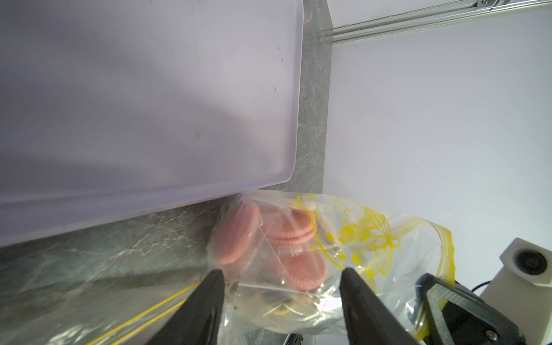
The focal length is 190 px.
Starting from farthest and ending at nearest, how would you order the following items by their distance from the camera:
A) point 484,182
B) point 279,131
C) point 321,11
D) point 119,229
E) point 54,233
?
point 484,182
point 321,11
point 279,131
point 119,229
point 54,233

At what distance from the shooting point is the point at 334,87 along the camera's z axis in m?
0.63

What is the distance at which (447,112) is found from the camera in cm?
52.5

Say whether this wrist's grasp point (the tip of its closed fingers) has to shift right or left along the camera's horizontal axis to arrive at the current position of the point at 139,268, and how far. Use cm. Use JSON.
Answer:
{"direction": "left", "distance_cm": 8.5}

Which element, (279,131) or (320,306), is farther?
(279,131)

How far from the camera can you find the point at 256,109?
8.43 inches

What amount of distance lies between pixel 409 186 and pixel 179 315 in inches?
25.13

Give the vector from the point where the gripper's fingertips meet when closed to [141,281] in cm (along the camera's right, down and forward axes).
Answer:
(-8.5, 1.4, 2.4)

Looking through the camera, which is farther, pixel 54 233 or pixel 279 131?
pixel 279 131

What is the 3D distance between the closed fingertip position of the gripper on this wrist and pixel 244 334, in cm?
19.7

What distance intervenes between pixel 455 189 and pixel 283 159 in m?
0.52

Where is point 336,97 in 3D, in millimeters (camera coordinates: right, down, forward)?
(188, -219, 629)

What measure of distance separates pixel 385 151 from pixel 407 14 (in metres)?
0.36

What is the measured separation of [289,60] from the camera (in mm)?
286

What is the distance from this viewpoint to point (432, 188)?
0.54 m

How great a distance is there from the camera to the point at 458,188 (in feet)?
1.69

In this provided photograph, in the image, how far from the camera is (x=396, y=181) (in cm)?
56.8

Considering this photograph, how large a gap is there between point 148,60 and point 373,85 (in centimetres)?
63.2

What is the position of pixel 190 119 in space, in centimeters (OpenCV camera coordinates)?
(-6.3, -3.4, 13.9)

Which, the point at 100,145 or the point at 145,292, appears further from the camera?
the point at 145,292

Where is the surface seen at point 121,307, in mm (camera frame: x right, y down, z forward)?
(-90, 73, 110)

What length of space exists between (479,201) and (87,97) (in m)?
0.74

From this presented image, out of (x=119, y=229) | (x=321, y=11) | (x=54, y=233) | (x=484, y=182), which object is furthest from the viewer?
(x=484, y=182)

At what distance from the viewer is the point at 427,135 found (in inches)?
21.34

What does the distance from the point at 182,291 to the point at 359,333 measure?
0.13 meters

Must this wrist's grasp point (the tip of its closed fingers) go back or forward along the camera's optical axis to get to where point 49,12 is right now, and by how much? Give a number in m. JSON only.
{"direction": "back", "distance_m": 0.019}

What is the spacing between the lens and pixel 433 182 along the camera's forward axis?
21.10 inches
